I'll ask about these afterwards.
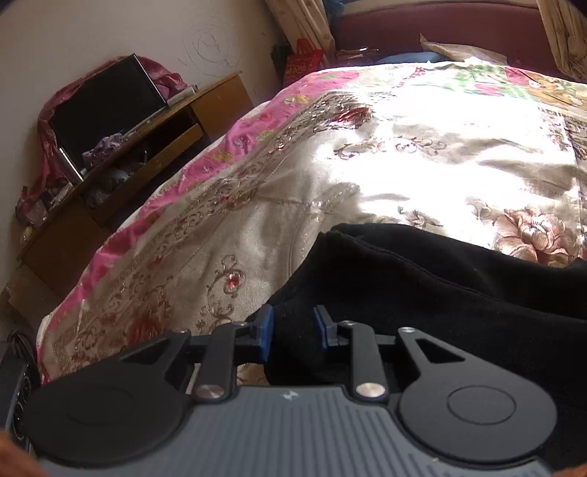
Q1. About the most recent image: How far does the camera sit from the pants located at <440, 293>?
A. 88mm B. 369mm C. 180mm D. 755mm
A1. C. 180mm

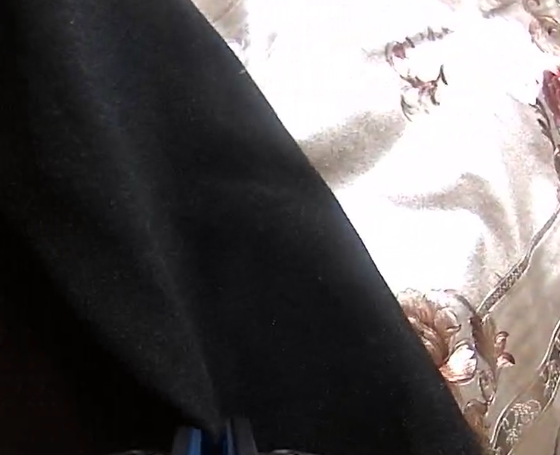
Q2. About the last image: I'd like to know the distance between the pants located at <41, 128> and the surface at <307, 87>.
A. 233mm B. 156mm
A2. B. 156mm

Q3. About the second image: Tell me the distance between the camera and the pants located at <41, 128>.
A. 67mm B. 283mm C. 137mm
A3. C. 137mm

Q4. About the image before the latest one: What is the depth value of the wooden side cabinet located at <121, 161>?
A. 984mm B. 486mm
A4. A. 984mm

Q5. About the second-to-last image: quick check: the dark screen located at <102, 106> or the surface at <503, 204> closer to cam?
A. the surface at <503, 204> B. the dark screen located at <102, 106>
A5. A. the surface at <503, 204>

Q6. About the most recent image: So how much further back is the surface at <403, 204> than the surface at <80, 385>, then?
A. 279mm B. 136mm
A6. B. 136mm

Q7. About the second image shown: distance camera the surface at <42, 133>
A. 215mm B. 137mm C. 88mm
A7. B. 137mm

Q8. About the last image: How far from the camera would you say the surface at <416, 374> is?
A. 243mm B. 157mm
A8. B. 157mm

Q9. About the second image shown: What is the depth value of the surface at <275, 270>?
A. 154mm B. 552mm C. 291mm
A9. A. 154mm

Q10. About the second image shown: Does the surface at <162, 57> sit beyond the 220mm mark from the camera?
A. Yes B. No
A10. B. No

